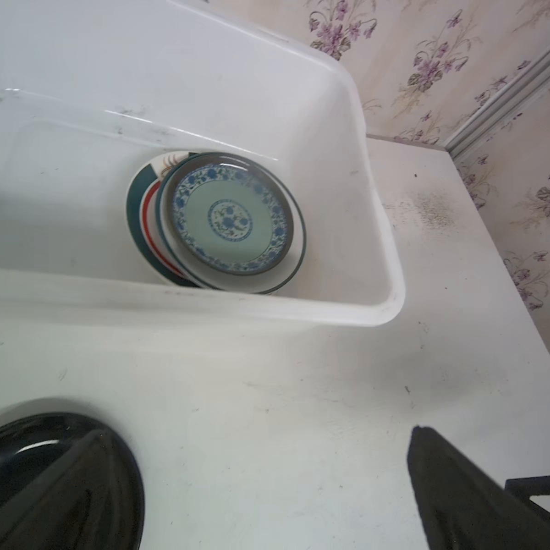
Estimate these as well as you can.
Question: How far do I need to slide sideways to line up with the teal-patterned plate at (230, 219)?
Answer: 4.0 centimetres left

Question: From the fingertips, how far forward (along the gripper axis) is the teal-patterned plate at (230, 219)?
Answer: ~30.0 centimetres

